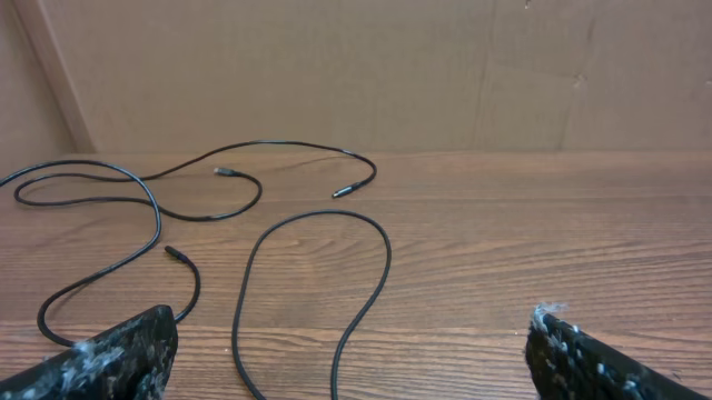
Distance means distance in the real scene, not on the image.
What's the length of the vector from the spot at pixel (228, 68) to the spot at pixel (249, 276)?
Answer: 14.2in
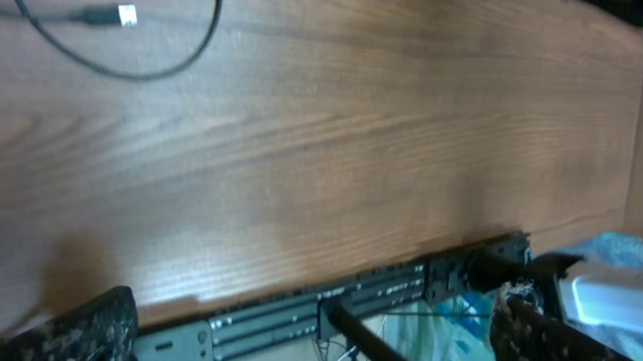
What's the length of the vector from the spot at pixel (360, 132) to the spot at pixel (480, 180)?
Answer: 9.6in
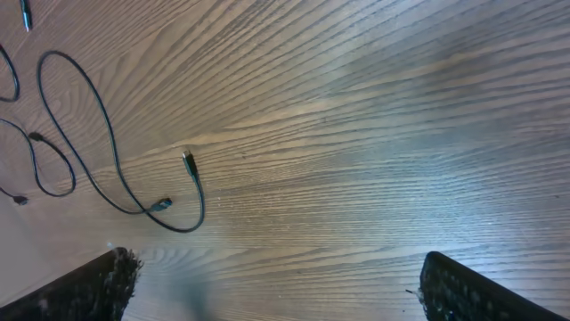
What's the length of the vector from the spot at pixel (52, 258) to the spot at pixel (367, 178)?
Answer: 33.9in
